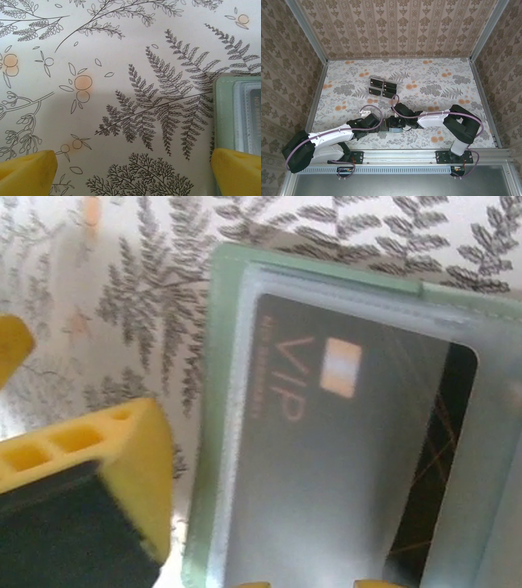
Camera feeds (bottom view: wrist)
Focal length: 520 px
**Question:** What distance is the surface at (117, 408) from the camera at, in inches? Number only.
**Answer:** 5.2

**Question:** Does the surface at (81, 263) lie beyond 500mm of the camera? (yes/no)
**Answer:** no

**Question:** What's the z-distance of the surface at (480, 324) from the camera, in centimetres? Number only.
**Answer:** 9.0

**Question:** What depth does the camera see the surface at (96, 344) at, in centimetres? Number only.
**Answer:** 20.4

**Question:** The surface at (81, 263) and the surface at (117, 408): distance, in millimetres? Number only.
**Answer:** 97

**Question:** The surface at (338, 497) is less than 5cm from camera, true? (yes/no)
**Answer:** no

